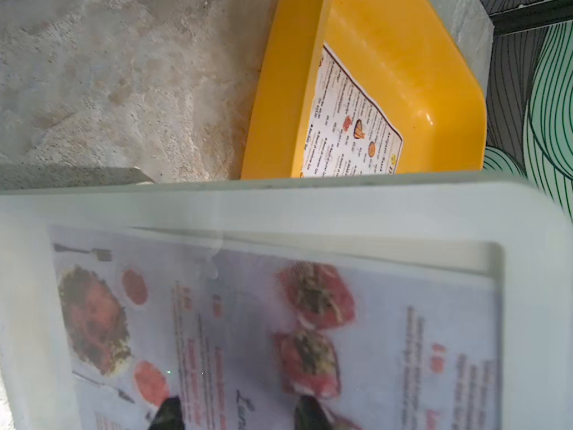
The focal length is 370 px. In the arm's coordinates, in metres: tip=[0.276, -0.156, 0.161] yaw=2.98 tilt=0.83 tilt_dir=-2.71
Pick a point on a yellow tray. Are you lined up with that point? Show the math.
Yellow tray: at (358, 23)
Spot straight below the gripper: (140, 345)
Gap right in the picture ≈ 0.282 m
Gap up in the picture ≈ 0.202 m
Picture right, in the arm's axes = (cos(yaw), sin(yaw)) = (cos(2.98), sin(2.98)) = (-0.987, 0.161)
Picture up, in the arm's axes = (-sin(yaw), cos(yaw)) = (-0.161, -0.987)
Move = gap right × picture right + gap up × picture up = 0.282 × (-0.987, 0.161) + 0.202 × (-0.161, -0.987) = (-0.311, -0.154) m
Target = tip + move = (0.276, -0.156) + (-0.311, -0.154) = (-0.035, -0.310) m
Length of the move = √((-0.311)² + (-0.154)²) = 0.347 m
Lined up (within 0.02 m)? 0.347 ≥ 0.02, so no
